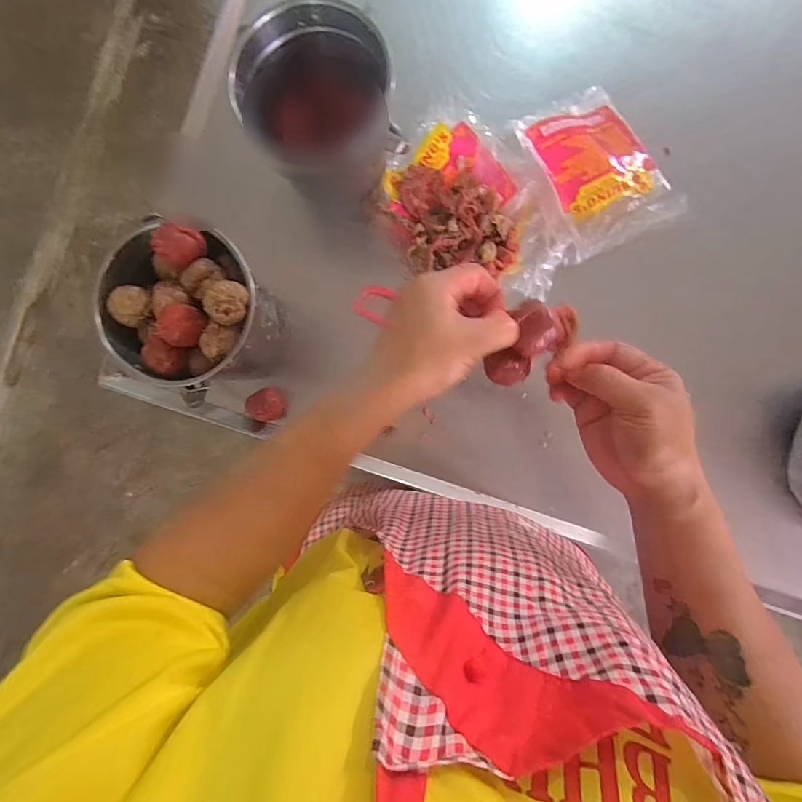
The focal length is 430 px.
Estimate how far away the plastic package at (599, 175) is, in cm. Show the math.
Edge pixels: (567, 103), (626, 241)
True span ≈ 15.5 cm
Span in the image = sqrt((626 - 567)^2 + (241 - 103)^2) = 150 px
Distance = focal length * true span / span in the image = 430 * 15.5 / 150 = 44.4 cm
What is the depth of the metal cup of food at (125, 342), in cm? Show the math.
Edge pixels: (93, 315), (286, 315)
True span ≈ 17.9 cm
Span in the image = 286 - 93 = 193 px
Distance = focal length * true span / span in the image = 430 * 17.9 / 193 = 39.9 cm
